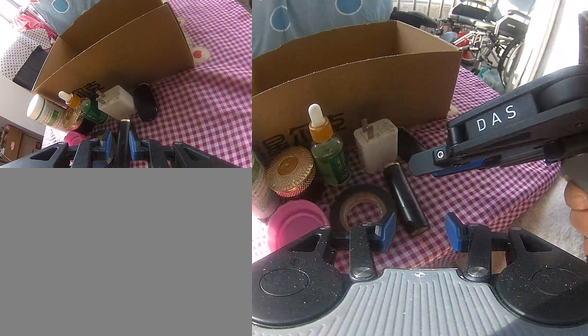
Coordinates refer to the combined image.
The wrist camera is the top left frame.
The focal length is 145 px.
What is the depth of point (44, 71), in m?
0.31
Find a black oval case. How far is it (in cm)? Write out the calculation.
Pixel: (145, 102)
Edges: (134, 105), (155, 99)
Span in the image = sqrt((155 - 134)^2 + (105 - 99)^2) = 22 px
Actual span: about 3.1 cm
Distance = focal length * actual span / span in the image = 145 * 3.1 / 22 = 20.4 cm
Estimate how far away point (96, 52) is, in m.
0.18
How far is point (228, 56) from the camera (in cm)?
15.9
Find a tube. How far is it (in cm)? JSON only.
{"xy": [123, 141], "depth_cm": 12.7}
